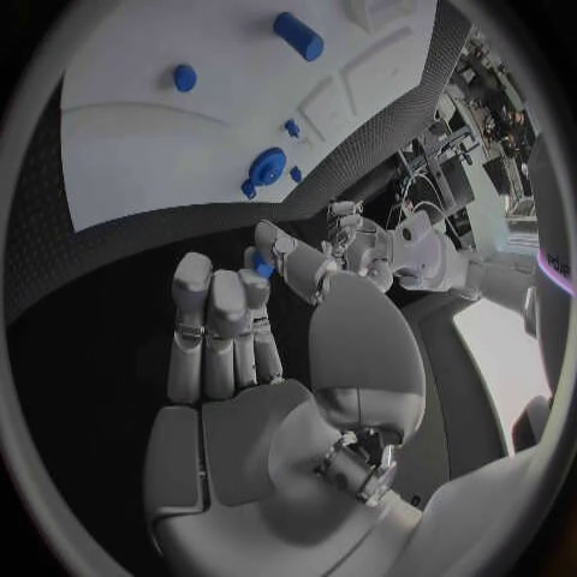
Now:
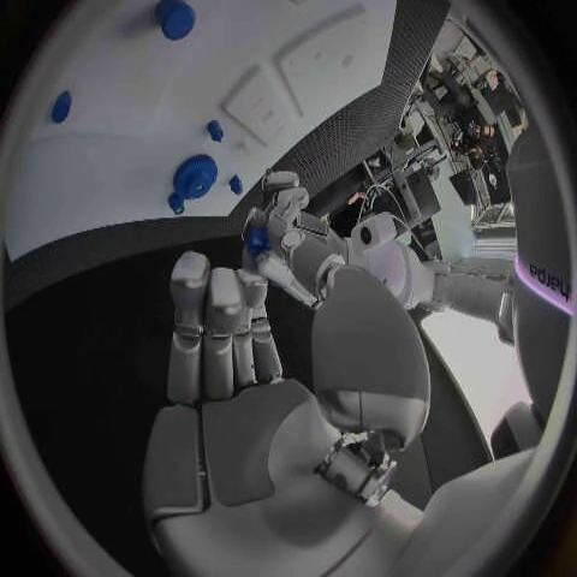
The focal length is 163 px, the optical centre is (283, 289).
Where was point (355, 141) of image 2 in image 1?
[394, 132]
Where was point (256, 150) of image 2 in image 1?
[317, 144]
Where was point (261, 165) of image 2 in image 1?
[318, 156]
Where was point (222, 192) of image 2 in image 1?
[285, 180]
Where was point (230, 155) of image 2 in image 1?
[296, 148]
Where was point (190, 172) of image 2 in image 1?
[266, 162]
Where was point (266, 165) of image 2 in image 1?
[322, 156]
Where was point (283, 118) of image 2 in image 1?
[341, 118]
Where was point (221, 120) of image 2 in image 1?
[297, 120]
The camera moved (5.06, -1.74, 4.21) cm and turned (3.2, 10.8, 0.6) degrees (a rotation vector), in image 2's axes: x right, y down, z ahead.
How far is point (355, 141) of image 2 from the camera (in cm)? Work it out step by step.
In image 1: (394, 132)
Lens distortion: too large to triangulate
Depth ~ 35.7 cm
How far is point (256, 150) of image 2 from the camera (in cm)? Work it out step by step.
In image 1: (317, 144)
Lens distortion: too large to triangulate
Depth ~ 21.8 cm
